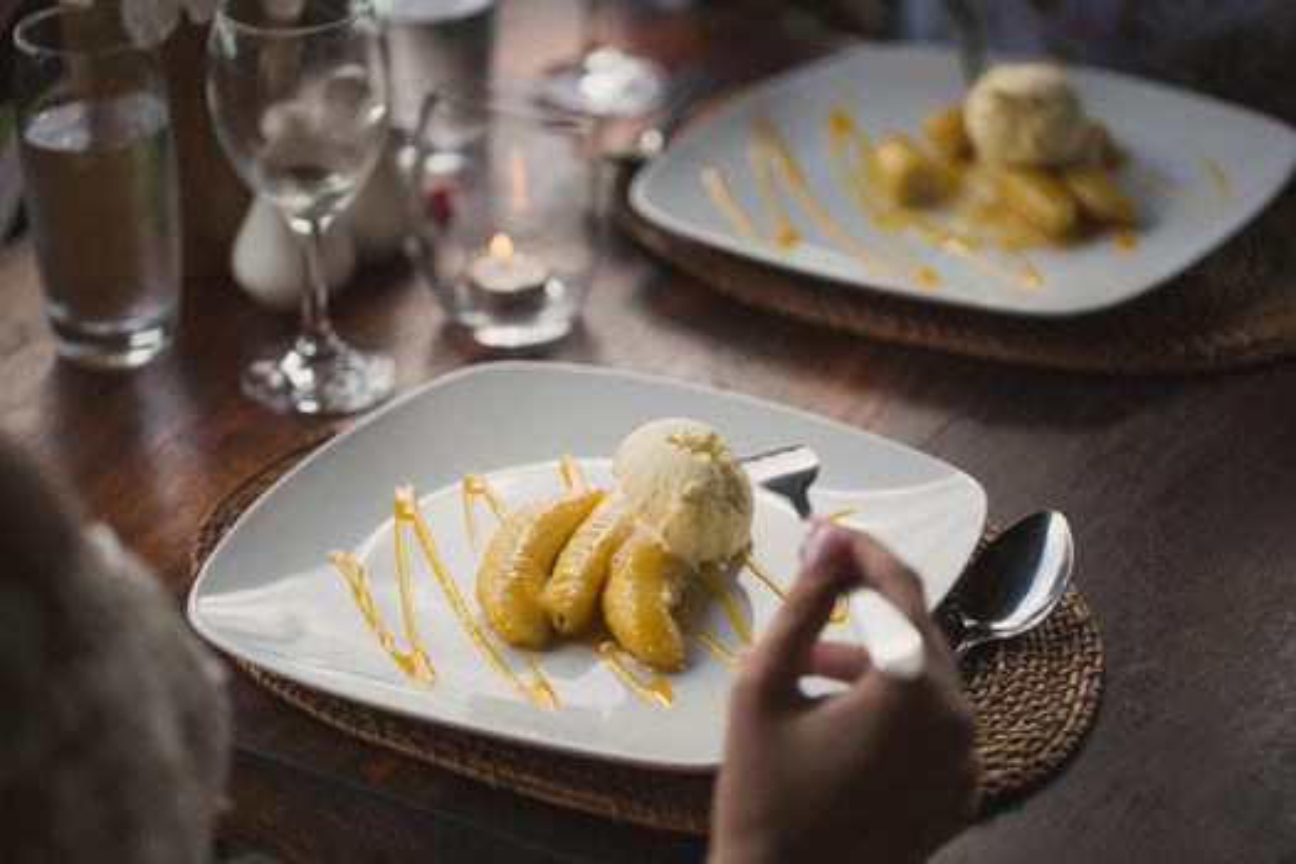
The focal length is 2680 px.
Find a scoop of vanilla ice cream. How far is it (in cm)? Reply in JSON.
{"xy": [685, 490], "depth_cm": 96.8}
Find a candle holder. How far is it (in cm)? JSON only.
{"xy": [507, 216], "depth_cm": 126.8}
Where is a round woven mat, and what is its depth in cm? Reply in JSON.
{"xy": [998, 692], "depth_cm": 95.1}
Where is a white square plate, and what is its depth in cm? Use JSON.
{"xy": [522, 460], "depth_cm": 106.1}
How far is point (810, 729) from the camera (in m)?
0.81
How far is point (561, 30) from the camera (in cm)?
154.2
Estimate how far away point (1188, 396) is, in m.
1.15
